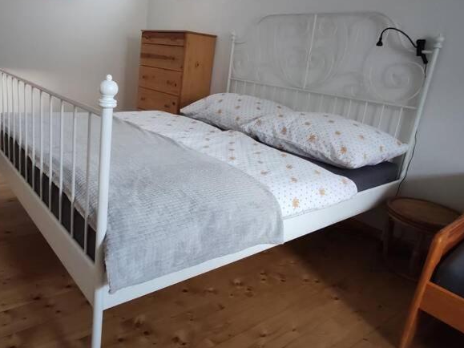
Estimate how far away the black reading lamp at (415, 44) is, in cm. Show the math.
Edge pixels: (377, 38), (428, 59)
Physical size ≈ 31.3 cm
Size in pixels = √((428 - 377)² + (59 - 38)²) = 55 px
Focal length ≈ 360 px
Depth = focal length × physical size / size in pixels = 360 × 31.3 / 55 = 204.9 cm
